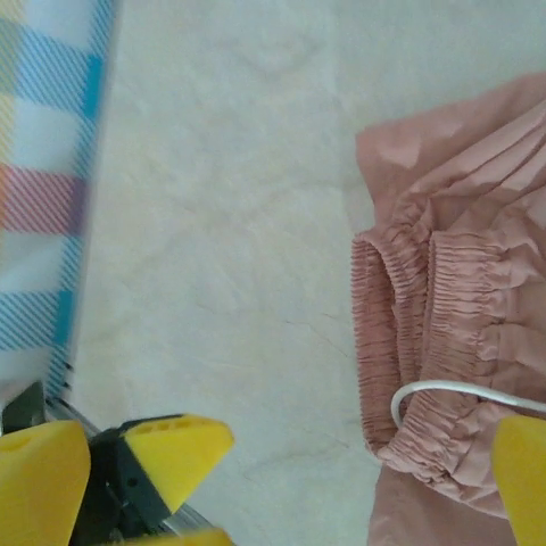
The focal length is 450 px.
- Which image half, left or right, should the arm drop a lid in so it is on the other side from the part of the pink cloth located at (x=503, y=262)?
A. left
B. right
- A
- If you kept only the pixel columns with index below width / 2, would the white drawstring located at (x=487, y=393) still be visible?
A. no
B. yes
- A
